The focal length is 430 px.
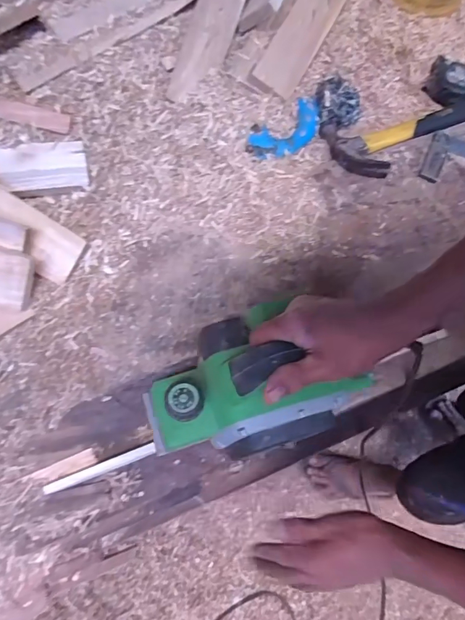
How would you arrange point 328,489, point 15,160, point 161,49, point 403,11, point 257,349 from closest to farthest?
point 257,349, point 15,160, point 161,49, point 403,11, point 328,489

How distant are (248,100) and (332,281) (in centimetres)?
33.9

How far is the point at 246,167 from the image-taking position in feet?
2.208

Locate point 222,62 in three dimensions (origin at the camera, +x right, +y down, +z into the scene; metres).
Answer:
(-0.018, -0.415, 0.714)

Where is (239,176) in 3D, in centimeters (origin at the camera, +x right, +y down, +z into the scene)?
(1.0, -20.9, 66.6)

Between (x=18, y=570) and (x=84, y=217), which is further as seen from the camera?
(x=84, y=217)

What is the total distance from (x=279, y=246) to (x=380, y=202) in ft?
0.593

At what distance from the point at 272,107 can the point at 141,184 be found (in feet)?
0.857

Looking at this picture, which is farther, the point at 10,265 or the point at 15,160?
the point at 15,160

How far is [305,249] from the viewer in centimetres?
64.0

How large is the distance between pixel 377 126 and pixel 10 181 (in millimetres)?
603

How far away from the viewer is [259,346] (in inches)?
15.95

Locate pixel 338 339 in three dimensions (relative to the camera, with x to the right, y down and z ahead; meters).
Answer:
(0.093, 0.025, 0.385)

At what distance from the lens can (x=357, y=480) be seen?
1205 mm

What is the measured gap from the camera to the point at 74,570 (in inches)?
20.92

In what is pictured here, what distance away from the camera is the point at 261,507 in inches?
46.28

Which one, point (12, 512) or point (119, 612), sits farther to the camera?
point (119, 612)

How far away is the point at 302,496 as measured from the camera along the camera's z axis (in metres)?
1.218

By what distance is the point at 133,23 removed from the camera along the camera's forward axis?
2.180ft

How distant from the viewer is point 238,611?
3.380ft

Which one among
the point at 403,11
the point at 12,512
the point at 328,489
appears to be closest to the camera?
the point at 12,512

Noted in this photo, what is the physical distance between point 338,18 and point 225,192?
422mm

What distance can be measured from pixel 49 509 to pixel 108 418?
0.388ft
